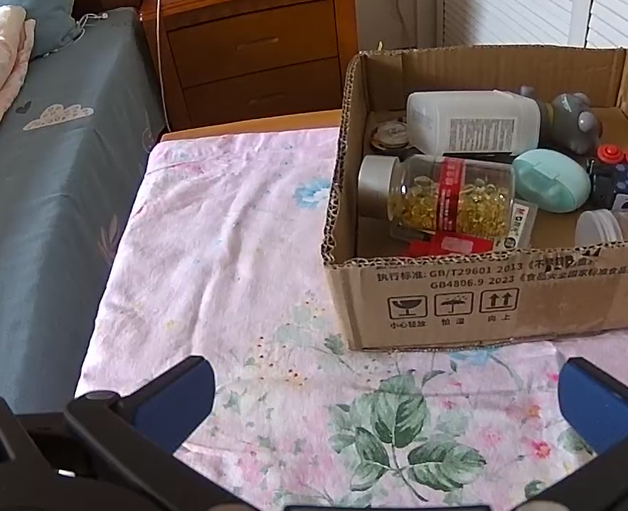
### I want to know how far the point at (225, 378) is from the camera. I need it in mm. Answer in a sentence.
The distance between the lens and the point at (225, 378) is 311 mm.

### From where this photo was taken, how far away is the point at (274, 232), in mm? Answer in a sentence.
The point at (274, 232) sits 392 mm from the camera.

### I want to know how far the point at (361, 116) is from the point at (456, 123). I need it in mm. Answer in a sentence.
The estimated distance from the point at (456, 123) to the point at (361, 116) is 100 mm.

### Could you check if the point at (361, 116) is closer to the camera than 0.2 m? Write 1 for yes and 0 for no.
0

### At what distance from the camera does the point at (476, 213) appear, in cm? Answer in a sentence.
The camera is separated from the point at (476, 213) by 29.5 cm.

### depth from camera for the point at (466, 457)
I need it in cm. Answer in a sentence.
Measured from the camera, the point at (466, 457) is 25.3 cm away.

